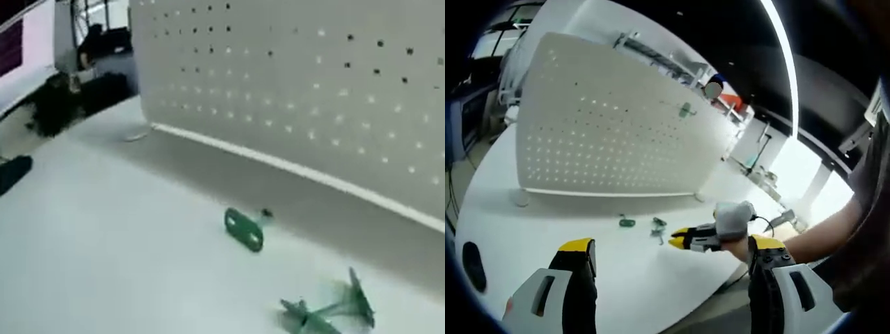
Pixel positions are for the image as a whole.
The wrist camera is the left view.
Please estimate how far the small green mounting plate at <243, 228> lies from the green hook assembly at <322, 316>.
(1) 393 mm
(2) 187 mm
(3) 89 mm
(4) 43 mm
(3) 89 mm
The small green mounting plate at <243, 228> or the surface at <269, 33>: which one is farther away from the camera?
(1) the surface at <269, 33>
(2) the small green mounting plate at <243, 228>
(1) the surface at <269, 33>
Tell me if the green hook assembly at <322, 316> is beyond 110 mm from the camera.
(1) Yes
(2) No
(1) Yes
The surface at <406, 233> is how far from the surface at <384, 274>?
(1) 59 mm
(2) 35 mm
(1) 59 mm
Of the surface at <384, 274> and the surface at <406, 233>, which is a longer way from the camera?
(1) the surface at <384, 274>
(2) the surface at <406, 233>
(2) the surface at <406, 233>
Looking at this photo, would you say the surface at <189, 279> is nearer to the camera than the surface at <208, 217>?
(1) Yes
(2) No
(1) Yes
